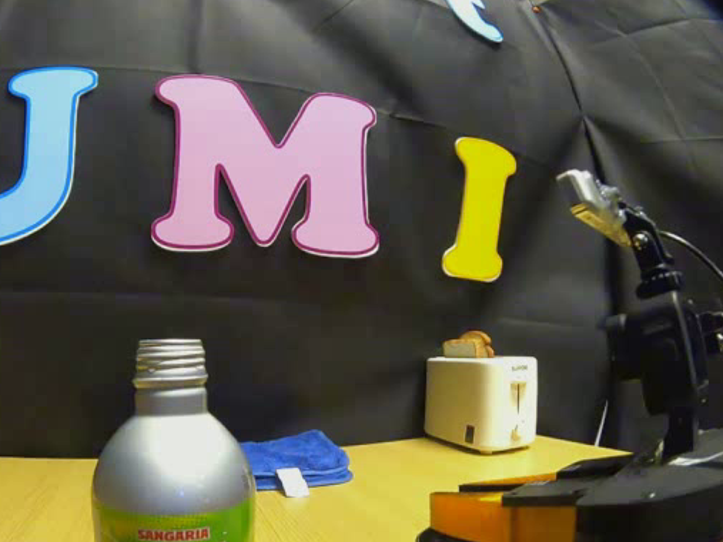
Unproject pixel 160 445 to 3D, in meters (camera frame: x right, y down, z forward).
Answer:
(-0.066, 0.067, 0.134)

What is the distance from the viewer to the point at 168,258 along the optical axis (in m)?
0.563

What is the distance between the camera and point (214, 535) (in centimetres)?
12.6

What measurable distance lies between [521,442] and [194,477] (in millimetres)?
682

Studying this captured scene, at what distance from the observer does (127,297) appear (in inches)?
21.03

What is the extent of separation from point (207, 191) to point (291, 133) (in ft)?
0.551

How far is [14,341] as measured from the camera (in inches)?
17.92

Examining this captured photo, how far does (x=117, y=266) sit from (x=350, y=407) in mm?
424

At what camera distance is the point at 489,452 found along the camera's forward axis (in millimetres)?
677

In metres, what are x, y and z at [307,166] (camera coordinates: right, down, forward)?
(-0.069, -0.174, 0.660)

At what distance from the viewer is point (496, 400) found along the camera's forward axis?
2.231 feet

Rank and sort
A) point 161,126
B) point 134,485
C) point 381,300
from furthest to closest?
point 381,300
point 161,126
point 134,485

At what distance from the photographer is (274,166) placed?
634 millimetres

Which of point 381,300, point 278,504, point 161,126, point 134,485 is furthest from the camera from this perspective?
point 381,300

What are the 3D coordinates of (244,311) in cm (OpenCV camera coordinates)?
(-16.0, 6.3, 61.6)

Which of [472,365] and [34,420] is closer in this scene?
[34,420]

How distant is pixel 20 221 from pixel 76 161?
0.116 m

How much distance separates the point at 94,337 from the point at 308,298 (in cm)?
30.6

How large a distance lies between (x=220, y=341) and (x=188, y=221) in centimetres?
19.0

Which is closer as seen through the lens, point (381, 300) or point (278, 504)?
point (278, 504)

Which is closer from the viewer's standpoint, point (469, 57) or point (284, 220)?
point (284, 220)

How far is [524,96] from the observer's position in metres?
0.949

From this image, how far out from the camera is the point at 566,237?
94.3 cm
